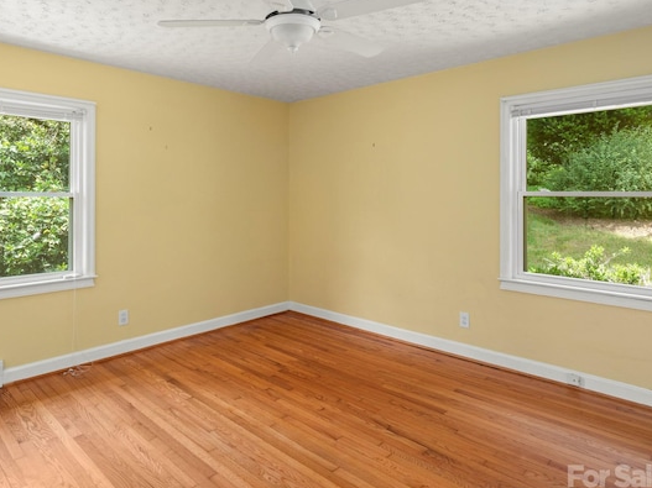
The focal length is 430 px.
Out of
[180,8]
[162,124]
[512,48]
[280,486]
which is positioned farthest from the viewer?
[162,124]

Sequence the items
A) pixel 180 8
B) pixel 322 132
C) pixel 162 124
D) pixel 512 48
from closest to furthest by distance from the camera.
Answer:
pixel 180 8
pixel 512 48
pixel 162 124
pixel 322 132

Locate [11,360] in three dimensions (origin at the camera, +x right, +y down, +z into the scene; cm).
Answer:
(-240, 89, 314)

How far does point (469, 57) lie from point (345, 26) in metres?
1.24

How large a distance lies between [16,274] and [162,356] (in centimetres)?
134

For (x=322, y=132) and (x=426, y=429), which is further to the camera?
(x=322, y=132)

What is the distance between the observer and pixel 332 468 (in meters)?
2.24

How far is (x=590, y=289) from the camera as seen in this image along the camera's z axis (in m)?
3.26

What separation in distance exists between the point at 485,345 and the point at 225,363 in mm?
2214

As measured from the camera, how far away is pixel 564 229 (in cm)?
346

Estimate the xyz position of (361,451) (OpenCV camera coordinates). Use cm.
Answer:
(19, 115, 241)

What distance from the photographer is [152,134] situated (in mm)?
3892

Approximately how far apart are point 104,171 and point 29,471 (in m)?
2.35

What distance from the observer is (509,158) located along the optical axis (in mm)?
3566

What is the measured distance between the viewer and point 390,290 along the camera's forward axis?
4365mm

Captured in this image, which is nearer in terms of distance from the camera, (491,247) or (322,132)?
(491,247)

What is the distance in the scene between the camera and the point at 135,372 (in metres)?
3.39

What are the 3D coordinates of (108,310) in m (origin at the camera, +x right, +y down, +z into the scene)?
(-1.92, 0.59, 3.68)

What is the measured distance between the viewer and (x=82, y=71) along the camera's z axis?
3.41 m

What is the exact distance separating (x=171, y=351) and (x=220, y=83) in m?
2.62

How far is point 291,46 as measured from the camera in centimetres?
227

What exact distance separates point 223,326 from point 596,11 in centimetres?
405
